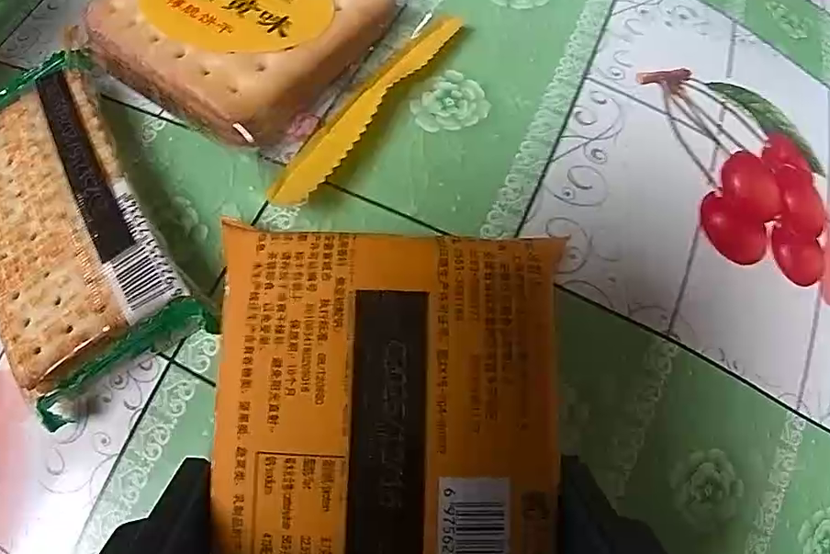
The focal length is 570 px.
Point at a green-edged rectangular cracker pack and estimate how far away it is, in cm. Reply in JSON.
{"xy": [53, 220], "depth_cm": 11.4}
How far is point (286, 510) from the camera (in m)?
0.10
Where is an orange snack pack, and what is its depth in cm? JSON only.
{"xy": [390, 412], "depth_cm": 10.2}
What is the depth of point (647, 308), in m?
0.13
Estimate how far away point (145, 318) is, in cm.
10.9
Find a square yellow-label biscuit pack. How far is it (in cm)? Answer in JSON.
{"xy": [243, 30], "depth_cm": 12.4}
